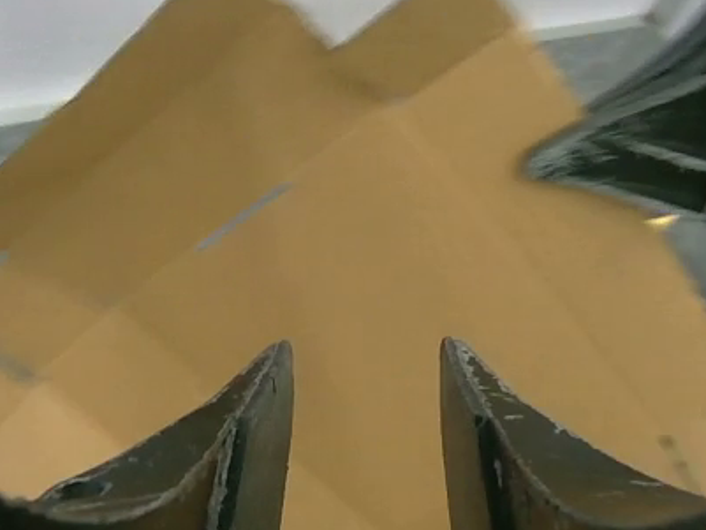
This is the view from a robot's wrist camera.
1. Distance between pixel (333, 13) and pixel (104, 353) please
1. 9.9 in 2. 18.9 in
2
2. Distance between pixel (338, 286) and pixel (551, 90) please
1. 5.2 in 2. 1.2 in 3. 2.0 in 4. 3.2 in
1
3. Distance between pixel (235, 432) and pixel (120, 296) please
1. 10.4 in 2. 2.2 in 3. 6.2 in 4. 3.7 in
1
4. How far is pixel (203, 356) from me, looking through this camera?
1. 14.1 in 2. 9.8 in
1
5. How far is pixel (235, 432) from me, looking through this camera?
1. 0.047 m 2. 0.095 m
2
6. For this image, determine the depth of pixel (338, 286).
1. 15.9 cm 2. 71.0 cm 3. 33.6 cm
3
